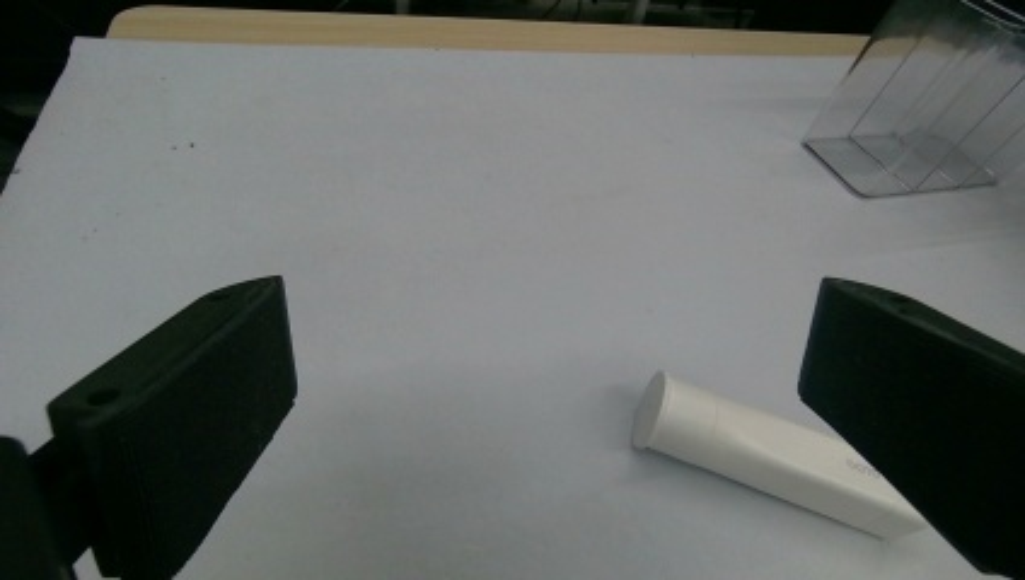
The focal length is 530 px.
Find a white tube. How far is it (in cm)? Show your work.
Pixel: (728, 438)
Endpoints: (771, 493), (797, 425)
Size in pixels = sqrt((797 - 771)**2 + (493 - 425)**2) = 73 px
Actual size ~ 2.4 cm
Depth = focal length * actual size / size in pixels = 530 * 2.4 / 73 = 17.4 cm
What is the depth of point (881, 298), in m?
0.08
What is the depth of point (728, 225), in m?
0.27
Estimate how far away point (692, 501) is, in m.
0.17
